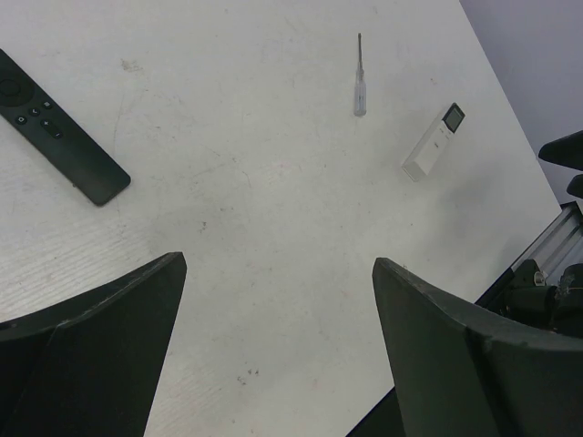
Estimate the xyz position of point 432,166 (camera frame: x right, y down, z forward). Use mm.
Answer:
(195, -77, 489)

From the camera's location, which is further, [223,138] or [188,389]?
[223,138]

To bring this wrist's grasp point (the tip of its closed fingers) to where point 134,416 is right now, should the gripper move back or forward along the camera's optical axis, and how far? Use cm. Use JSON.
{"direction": "back", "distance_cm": 4.4}

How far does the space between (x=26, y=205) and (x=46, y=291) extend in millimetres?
72

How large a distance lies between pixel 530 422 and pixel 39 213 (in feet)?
1.119

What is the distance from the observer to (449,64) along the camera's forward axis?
601mm

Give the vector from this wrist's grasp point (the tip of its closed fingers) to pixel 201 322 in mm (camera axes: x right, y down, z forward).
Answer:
(-77, 76, 183)

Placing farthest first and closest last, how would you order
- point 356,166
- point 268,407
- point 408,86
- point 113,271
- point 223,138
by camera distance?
point 408,86 > point 356,166 > point 223,138 > point 268,407 > point 113,271

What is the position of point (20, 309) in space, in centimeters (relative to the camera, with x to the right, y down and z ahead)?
(-20.8, 6.7, 27.3)

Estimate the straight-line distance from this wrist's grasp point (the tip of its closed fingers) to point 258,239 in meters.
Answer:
0.228

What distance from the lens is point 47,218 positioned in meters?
0.293

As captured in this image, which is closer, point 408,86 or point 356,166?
point 356,166

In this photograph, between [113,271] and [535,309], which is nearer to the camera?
[113,271]

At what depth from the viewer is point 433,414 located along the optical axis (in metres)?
0.087

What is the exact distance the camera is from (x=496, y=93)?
2.132 feet

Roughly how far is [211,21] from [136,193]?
0.221 m

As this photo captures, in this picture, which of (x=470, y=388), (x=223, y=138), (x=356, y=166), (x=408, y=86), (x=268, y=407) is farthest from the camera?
(x=408, y=86)

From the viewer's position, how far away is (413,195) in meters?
0.494

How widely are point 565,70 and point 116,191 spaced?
724 mm

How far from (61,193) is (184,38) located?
0.208 m

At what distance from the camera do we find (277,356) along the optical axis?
359 mm

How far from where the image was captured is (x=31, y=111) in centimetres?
29.3

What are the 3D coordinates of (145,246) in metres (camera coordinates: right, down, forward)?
(-0.131, 0.021, 0.324)

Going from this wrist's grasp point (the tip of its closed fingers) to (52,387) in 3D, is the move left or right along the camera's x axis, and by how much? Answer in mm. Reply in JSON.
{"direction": "left", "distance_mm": 42}

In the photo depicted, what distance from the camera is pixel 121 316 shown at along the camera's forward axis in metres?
0.097

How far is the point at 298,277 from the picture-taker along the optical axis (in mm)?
388

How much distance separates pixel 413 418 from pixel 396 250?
0.374 m
